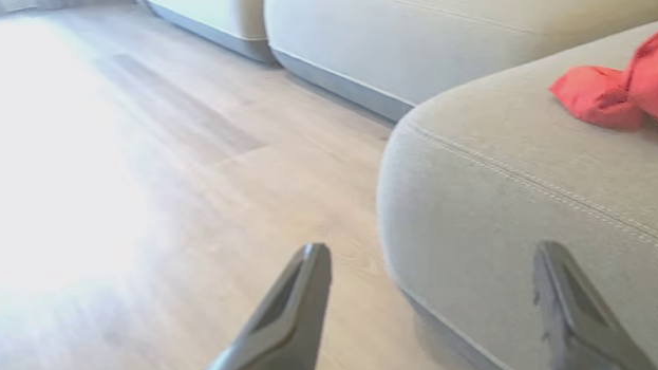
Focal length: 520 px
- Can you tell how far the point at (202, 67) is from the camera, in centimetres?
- Around 196.9 cm.
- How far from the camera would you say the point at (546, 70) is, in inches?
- Around 24.1 in.
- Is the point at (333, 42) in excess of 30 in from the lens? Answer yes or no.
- Yes.
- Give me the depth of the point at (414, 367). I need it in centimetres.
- Around 70.3 cm.
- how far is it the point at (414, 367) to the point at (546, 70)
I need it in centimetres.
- Around 43.5 cm.
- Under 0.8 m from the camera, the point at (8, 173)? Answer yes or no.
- No.
